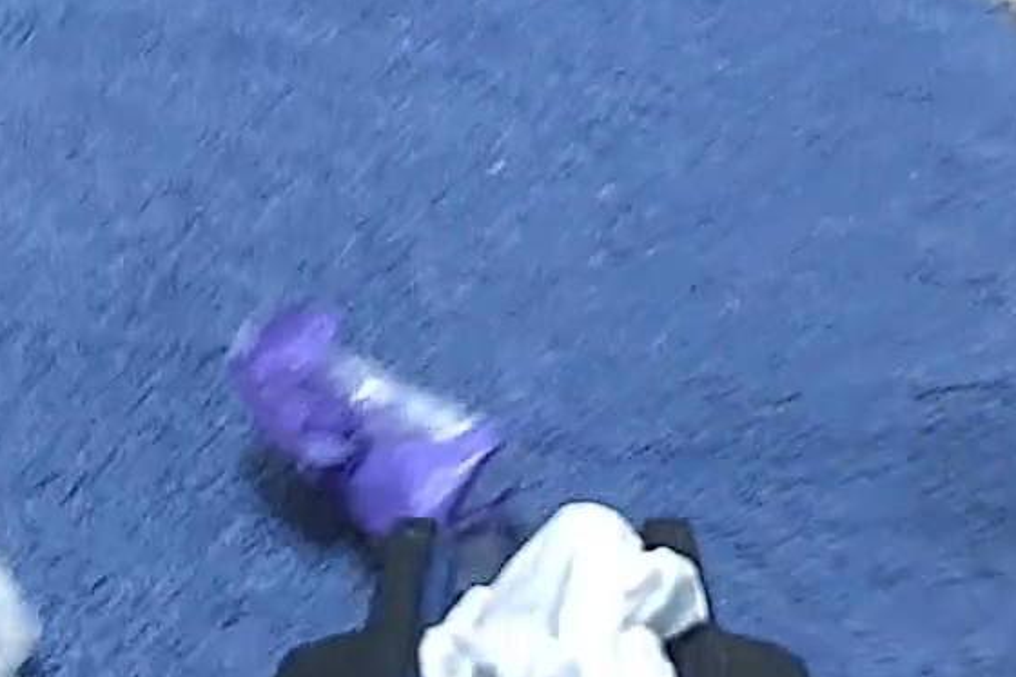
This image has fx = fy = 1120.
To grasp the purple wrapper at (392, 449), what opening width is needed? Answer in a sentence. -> In reality, the purple wrapper at (392, 449) is 2.9 cm wide.
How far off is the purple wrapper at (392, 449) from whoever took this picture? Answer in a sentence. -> In this image, the depth of the purple wrapper at (392, 449) is roughly 22.3 cm.
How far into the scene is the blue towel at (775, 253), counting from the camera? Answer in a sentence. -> From the lens, the blue towel at (775, 253) is about 34.5 cm away.
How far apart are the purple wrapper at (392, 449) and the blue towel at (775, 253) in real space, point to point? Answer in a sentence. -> The distance of the purple wrapper at (392, 449) from the blue towel at (775, 253) is about 16.5 cm.
